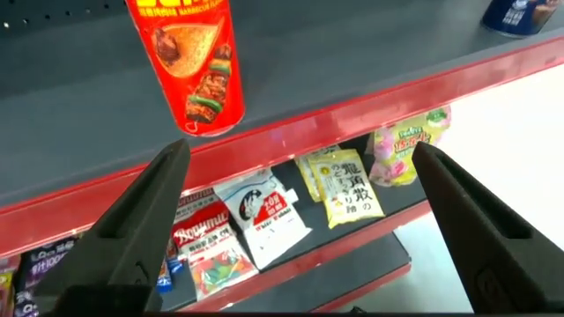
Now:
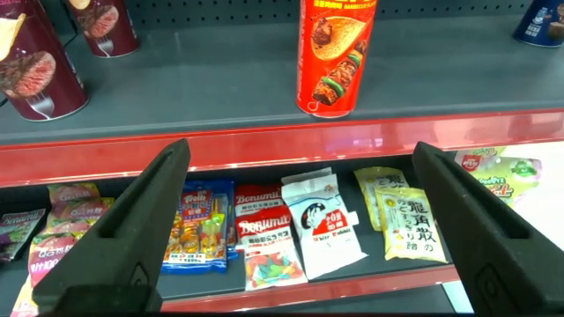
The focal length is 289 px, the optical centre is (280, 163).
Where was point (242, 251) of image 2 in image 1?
[186, 260]
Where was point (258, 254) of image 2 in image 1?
[202, 259]
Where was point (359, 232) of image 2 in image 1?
[300, 207]
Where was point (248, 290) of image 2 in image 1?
[200, 299]
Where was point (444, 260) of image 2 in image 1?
[382, 214]
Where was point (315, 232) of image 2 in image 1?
[256, 222]
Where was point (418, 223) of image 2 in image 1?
[353, 184]
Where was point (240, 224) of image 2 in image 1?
[176, 234]
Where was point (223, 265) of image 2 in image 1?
[167, 282]
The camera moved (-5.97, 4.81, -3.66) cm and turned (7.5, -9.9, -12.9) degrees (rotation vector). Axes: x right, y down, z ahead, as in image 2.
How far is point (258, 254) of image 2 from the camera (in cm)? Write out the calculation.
Match in image 1: (202, 259)
Lens distortion: small
Corrected for the turn = (202, 259) rotated by (-7.5, 9.9, 12.9) degrees = (227, 283)
Parallax in x = 227 - 258 = -31 px
Pixels from centre = 227 - 280 = -53 px
Depth = (focal length * move right - pixels from centre * move ahead) / parallax = (289 * (-5.97) - (-53) * (-3.66)) / (-31) = (-1725.33 - 193.98) / (-31) = -1919.31 / (-31) = 61.9 cm
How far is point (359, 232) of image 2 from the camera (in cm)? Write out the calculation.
Match in image 1: (300, 207)
Lens distortion: small
Corrected for the turn = (300, 207) rotated by (-7.5, 9.9, 12.9) degrees = (337, 258)
Parallax in y = 258 - 232 = 26 px
Pixels from centre = 258 - 163 = 95 px
Depth = (focal length * move down - pixels from centre * move ahead) / parallax = (289 * 4.81 - 95 * (-3.66)) / 26 = (1390.09 - (-347.7)) / 26 = 1737.79 / 26 = 66.8 cm
